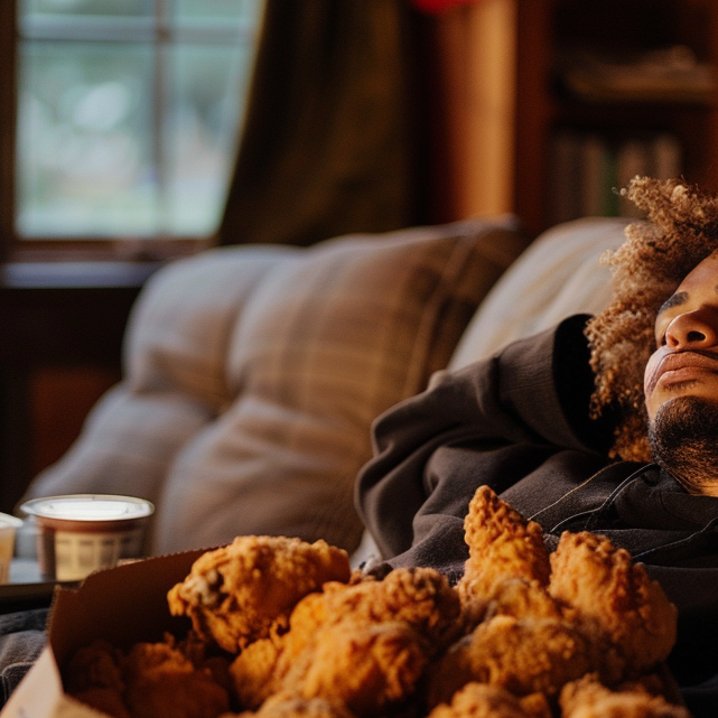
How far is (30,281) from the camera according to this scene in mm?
3330

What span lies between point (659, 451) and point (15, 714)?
766 millimetres

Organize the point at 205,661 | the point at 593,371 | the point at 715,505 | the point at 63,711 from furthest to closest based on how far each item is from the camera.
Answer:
1. the point at 593,371
2. the point at 715,505
3. the point at 205,661
4. the point at 63,711

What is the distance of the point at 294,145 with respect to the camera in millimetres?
3590

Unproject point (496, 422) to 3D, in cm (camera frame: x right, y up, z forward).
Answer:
(16, -8, 166)

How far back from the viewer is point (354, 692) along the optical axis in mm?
866

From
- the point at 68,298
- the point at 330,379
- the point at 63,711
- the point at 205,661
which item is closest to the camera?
the point at 63,711

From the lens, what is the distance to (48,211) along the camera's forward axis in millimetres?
3601

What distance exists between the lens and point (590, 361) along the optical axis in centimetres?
163

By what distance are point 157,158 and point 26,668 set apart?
2632 mm

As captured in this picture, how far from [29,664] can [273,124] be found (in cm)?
250

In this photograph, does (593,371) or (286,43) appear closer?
(593,371)

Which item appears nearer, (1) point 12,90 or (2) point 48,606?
(2) point 48,606

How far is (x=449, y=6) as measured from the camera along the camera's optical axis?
3.59 m

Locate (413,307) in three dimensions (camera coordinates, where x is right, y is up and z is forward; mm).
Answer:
(91, 85, 2305)

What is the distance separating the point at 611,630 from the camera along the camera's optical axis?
0.92m

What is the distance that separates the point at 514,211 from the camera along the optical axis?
354 cm

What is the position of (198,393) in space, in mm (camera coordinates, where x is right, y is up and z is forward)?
(-304, -66, 2665)

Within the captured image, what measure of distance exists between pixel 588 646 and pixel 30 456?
8.67 feet

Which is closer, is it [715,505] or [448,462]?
[715,505]

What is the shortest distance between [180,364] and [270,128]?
1.09 m

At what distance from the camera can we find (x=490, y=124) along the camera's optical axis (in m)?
3.55

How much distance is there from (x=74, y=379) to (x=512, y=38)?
136 centimetres
